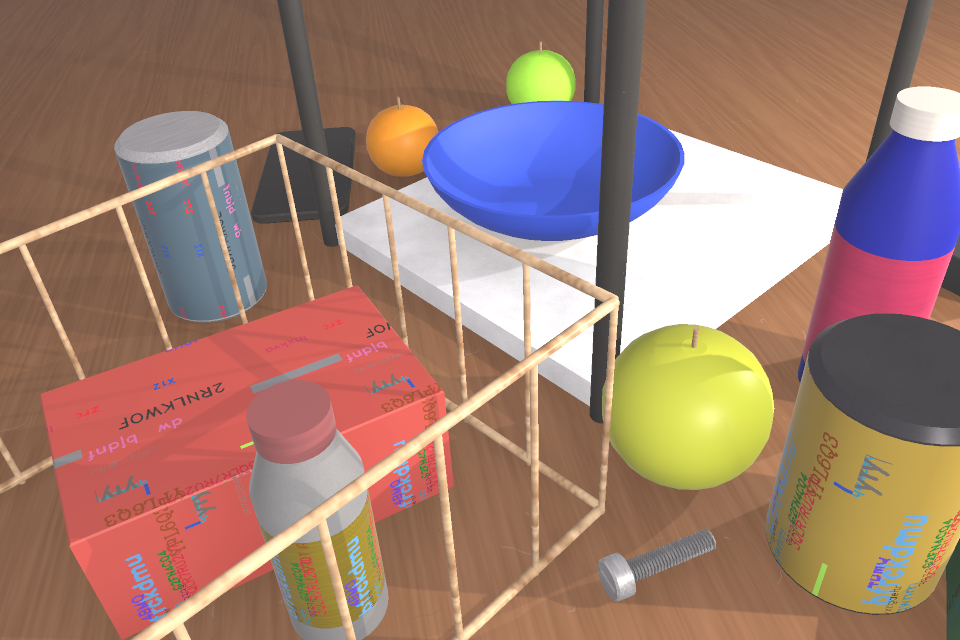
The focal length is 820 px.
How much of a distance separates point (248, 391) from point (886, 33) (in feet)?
2.76

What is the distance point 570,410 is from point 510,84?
39.2 centimetres

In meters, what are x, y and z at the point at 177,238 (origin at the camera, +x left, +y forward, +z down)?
(0.183, 0.493, -0.049)

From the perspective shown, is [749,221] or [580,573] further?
[749,221]

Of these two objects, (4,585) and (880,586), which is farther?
(4,585)

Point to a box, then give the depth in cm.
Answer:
(194, 451), 35.2 cm

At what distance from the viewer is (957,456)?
0.935 feet

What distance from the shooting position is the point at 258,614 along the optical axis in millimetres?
362

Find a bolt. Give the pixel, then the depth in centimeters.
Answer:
(650, 563), 35.9 centimeters

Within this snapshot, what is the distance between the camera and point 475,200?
0.60 m

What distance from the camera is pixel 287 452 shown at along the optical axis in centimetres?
28.5

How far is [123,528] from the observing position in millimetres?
324

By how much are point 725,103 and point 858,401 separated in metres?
0.54

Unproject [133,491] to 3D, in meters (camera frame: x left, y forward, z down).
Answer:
(0.142, 0.335, 0.070)

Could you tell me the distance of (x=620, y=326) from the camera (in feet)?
1.34

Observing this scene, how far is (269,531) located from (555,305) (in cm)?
25.0

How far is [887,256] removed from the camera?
383 mm

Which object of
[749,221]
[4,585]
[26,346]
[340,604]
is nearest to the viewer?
[340,604]

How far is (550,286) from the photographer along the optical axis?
20.50 inches
